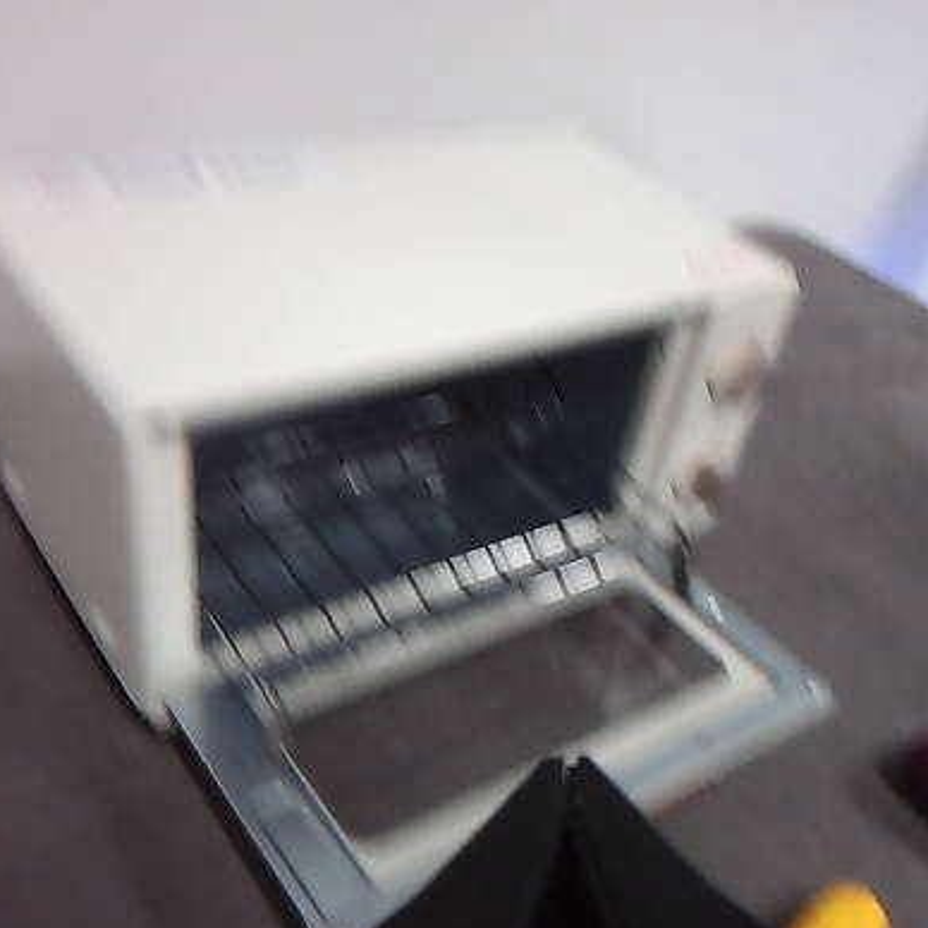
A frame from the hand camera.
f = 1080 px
gripper has to go right for the oven? -> No.
What's the approach distance from the fingertips to the oven? -> 0.335 meters.
